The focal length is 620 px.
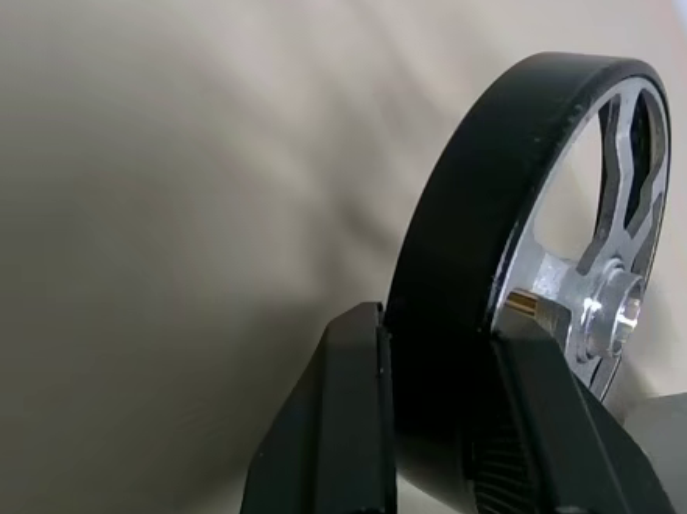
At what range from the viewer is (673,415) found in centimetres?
17.9

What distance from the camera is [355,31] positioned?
0.15 metres

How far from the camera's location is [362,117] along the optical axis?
141 mm

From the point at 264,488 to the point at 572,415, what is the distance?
33 mm

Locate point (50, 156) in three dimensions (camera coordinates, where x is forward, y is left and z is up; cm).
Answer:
(8.8, 4.1, 1.4)

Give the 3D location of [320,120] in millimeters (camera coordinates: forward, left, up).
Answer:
(129, 5, 28)

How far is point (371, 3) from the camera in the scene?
155mm

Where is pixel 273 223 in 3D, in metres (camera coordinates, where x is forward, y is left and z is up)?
(0.113, 0.013, 0.006)

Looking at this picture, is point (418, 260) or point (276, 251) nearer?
point (418, 260)

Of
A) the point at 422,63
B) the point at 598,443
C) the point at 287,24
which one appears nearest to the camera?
the point at 598,443

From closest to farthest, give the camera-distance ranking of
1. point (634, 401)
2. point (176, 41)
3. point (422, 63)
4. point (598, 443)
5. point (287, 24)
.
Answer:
point (598, 443)
point (176, 41)
point (287, 24)
point (422, 63)
point (634, 401)

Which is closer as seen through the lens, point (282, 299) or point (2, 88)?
point (2, 88)

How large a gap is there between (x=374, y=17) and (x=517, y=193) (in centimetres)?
9.5

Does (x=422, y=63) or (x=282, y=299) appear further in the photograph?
(x=422, y=63)

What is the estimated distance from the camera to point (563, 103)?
0.270 feet

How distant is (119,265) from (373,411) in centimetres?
4.6

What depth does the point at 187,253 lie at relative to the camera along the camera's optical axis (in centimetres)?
9.8

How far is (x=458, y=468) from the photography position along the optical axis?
0.08 meters

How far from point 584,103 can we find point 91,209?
71mm

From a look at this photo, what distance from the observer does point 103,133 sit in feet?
0.31

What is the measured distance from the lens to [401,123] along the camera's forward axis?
15.1cm

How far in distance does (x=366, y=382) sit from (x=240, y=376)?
34mm
